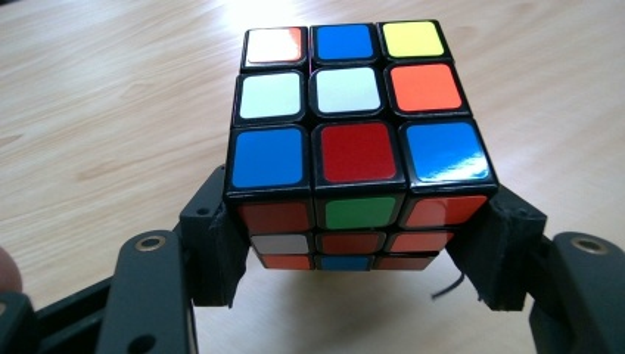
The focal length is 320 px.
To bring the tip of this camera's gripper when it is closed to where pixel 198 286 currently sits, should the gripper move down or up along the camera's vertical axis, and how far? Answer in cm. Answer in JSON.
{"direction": "down", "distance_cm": 1.9}

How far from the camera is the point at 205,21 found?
251mm

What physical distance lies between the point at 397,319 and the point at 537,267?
0.222 feet

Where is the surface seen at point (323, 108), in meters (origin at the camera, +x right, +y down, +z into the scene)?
(0.003, -0.017, 0.080)

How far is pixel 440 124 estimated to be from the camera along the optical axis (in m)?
0.08

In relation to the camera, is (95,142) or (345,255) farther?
(95,142)

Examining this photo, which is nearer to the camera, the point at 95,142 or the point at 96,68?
the point at 95,142

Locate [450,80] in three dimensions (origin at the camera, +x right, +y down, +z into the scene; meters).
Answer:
(0.036, -0.025, 0.083)

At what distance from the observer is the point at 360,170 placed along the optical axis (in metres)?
0.07

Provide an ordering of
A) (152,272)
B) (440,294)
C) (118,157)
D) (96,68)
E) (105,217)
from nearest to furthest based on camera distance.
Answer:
(152,272)
(440,294)
(105,217)
(118,157)
(96,68)

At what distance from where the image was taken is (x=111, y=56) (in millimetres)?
238

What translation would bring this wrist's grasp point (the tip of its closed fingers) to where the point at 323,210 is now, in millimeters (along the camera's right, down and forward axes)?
(-8, 1, -38)

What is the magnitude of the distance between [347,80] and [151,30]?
234 mm

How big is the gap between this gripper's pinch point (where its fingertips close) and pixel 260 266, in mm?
54

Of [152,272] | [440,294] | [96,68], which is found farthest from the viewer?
[96,68]

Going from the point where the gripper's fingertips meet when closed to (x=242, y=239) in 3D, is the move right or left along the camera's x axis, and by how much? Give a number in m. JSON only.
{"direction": "left", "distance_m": 0.029}

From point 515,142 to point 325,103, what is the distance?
12.9 centimetres

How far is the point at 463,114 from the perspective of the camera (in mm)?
78

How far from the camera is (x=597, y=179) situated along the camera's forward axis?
5.76 inches

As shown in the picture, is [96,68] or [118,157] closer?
[118,157]

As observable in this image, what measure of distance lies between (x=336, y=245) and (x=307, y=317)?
54 millimetres

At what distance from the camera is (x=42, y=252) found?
15.5 cm

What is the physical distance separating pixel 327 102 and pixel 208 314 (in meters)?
0.10

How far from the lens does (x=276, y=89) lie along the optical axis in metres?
0.08

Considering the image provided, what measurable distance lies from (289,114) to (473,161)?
0.04m

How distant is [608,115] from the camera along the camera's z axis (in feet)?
0.54

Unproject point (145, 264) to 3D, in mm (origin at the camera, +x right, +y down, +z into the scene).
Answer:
(-32, 17, 62)
